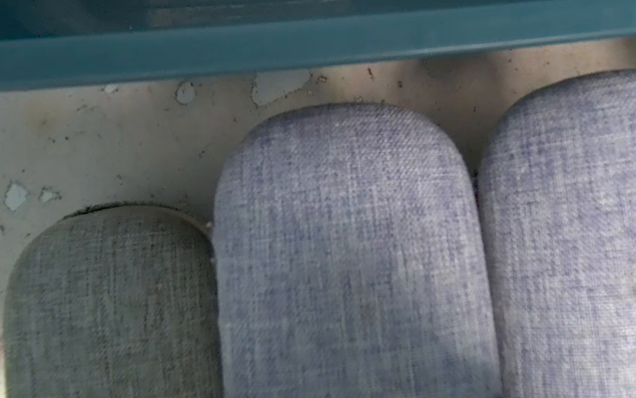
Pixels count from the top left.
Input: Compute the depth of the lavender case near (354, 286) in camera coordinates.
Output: 9.1 cm
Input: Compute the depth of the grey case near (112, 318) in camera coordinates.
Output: 12.4 cm
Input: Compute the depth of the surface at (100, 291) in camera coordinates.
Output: 12.4 cm
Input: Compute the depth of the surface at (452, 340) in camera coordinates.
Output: 9.1 cm
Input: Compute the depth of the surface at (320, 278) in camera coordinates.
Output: 9.2 cm
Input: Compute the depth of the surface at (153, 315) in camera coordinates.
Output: 12.4 cm
